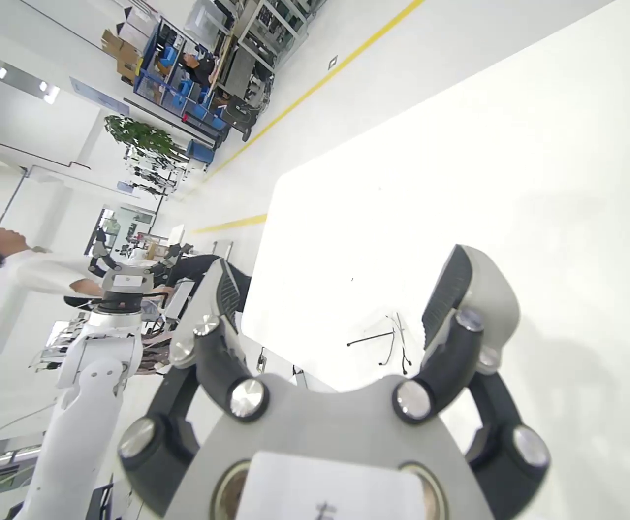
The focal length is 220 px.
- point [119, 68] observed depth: 3.69 m.
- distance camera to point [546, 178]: 0.28 m.
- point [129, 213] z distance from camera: 5.45 m.
